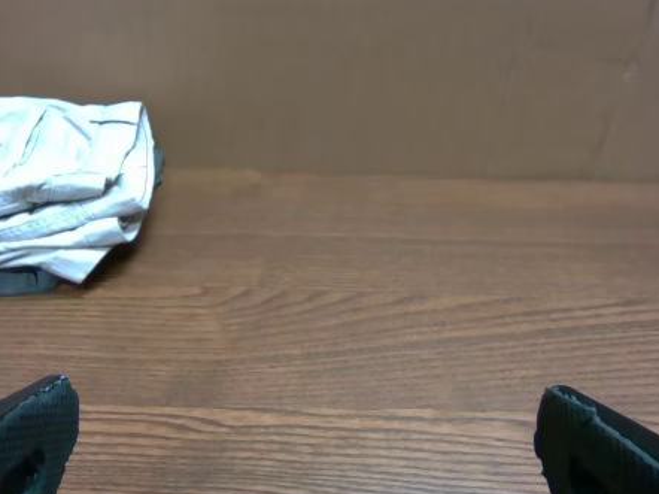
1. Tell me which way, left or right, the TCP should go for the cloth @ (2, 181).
left
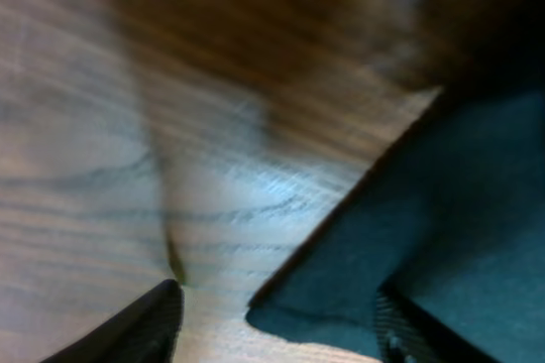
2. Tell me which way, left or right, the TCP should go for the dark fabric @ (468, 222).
right
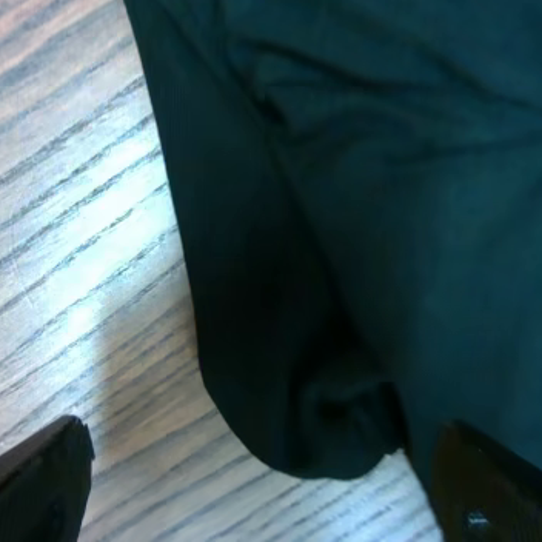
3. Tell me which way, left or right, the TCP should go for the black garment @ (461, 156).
right
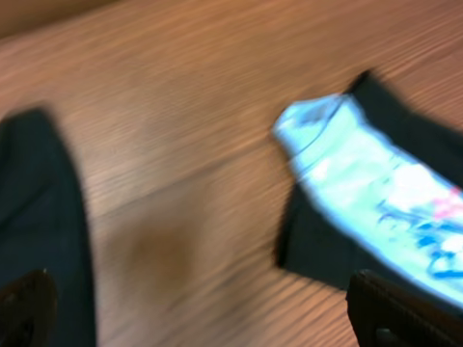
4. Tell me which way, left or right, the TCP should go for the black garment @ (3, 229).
left
